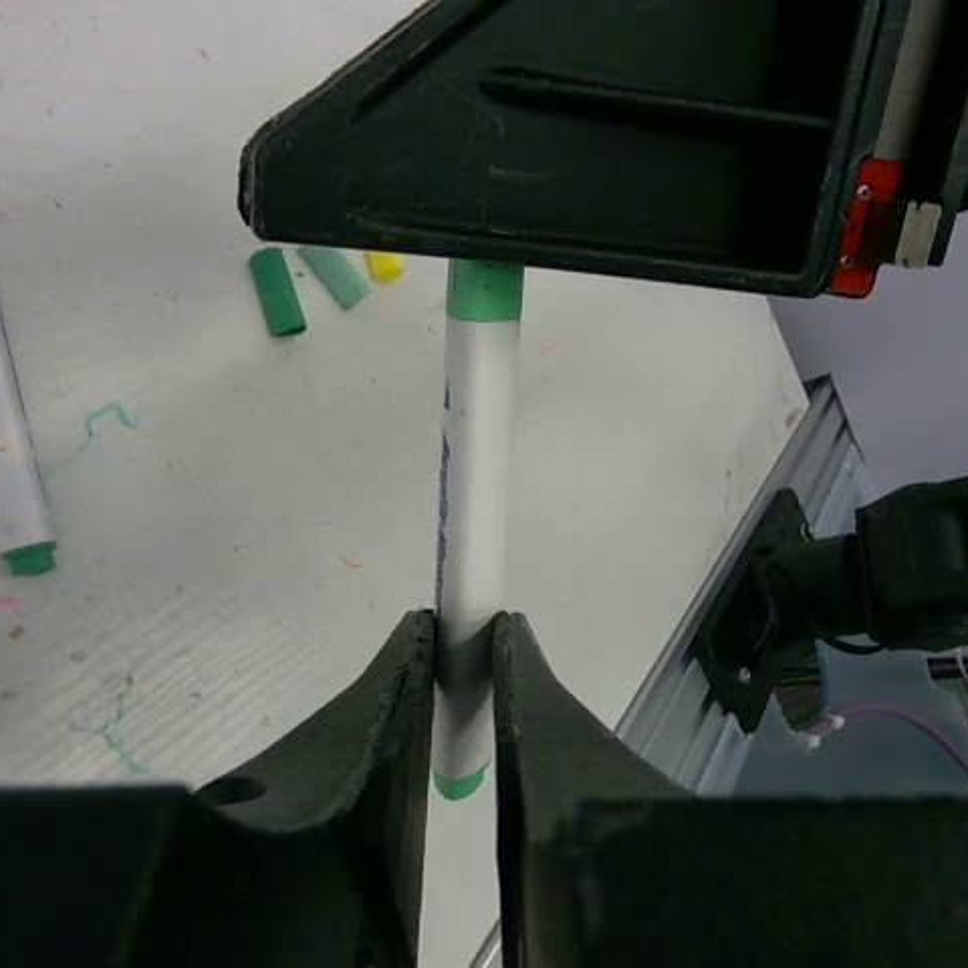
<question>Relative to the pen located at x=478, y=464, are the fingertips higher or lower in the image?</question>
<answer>Lower.</answer>
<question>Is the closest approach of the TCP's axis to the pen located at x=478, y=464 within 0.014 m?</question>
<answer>No.</answer>
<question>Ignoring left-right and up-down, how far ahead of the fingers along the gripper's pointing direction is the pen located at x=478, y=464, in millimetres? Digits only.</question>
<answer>8</answer>
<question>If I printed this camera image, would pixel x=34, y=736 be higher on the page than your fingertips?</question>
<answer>No.</answer>
